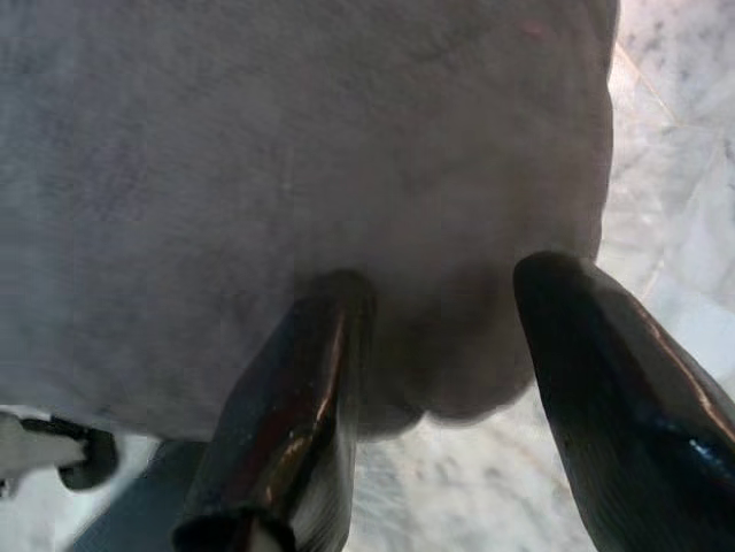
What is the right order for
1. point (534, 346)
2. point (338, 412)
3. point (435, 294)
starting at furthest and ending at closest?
point (435, 294) → point (534, 346) → point (338, 412)

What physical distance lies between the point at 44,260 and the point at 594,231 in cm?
13.9

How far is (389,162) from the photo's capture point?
0.109m

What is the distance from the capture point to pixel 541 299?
0.083 meters

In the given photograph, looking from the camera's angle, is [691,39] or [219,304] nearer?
[219,304]

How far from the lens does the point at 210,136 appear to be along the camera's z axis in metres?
0.101

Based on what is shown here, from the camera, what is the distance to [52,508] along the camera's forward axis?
1.979 ft

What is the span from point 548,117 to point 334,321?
0.084m

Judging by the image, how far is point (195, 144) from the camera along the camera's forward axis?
10.2 cm

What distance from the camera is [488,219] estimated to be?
0.367 feet

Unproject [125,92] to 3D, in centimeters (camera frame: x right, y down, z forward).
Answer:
(-5.2, -3.8, 10.1)

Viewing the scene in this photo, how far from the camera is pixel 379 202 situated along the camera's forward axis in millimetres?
108

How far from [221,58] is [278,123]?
18 millimetres

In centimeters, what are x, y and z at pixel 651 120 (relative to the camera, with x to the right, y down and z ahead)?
(42.3, -21.8, 67.5)

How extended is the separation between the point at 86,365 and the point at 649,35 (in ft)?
2.769

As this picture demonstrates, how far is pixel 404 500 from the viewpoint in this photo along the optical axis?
592 mm

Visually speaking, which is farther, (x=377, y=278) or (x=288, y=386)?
(x=377, y=278)

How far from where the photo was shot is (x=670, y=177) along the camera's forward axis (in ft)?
2.203

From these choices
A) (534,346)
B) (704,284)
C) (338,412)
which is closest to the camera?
(338,412)

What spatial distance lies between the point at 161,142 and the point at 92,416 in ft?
0.233

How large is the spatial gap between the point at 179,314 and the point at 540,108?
102 millimetres

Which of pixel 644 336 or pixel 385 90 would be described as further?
pixel 385 90

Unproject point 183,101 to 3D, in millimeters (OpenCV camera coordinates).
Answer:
(-39, -36, 101)
